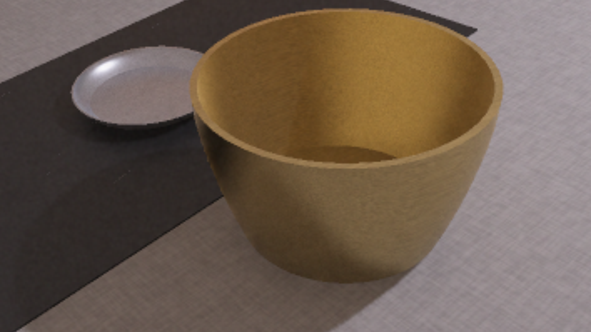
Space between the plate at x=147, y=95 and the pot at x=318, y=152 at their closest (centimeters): 8.0
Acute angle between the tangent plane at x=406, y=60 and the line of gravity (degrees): 10
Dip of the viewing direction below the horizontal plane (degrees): 37
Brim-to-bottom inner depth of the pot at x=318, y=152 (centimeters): 10.5
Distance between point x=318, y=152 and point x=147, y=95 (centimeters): 18.0
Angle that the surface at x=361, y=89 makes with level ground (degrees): 75
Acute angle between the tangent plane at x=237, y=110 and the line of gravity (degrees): 14
